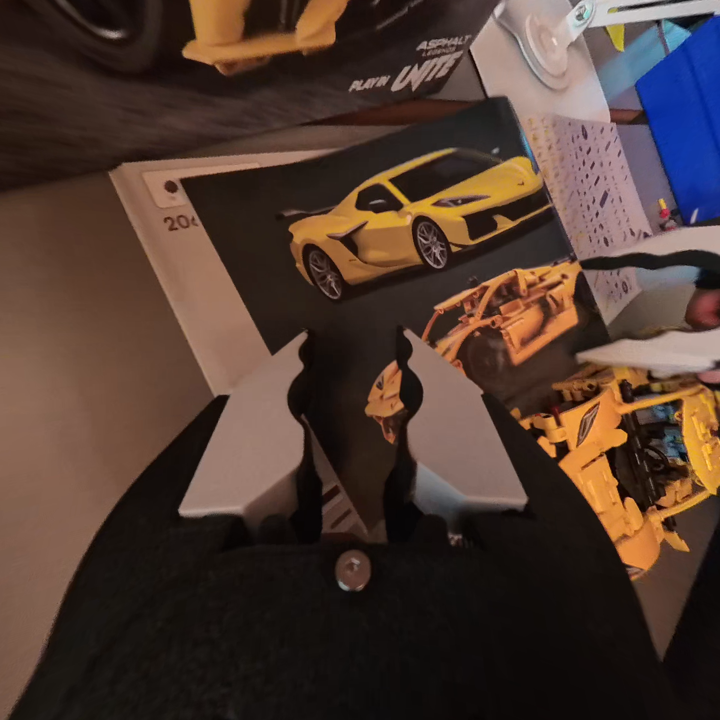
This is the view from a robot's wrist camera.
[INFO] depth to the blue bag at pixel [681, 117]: 15.5 in
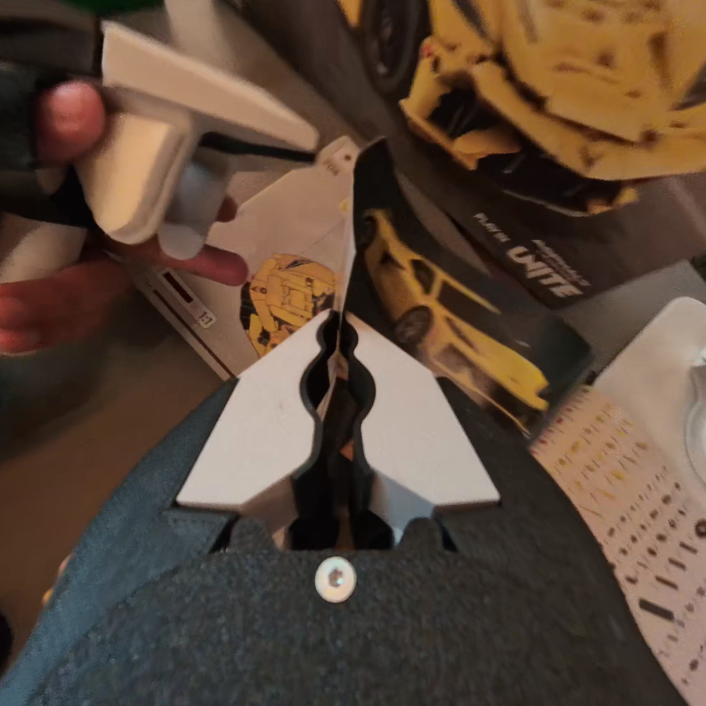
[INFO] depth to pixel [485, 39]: 6.8 in
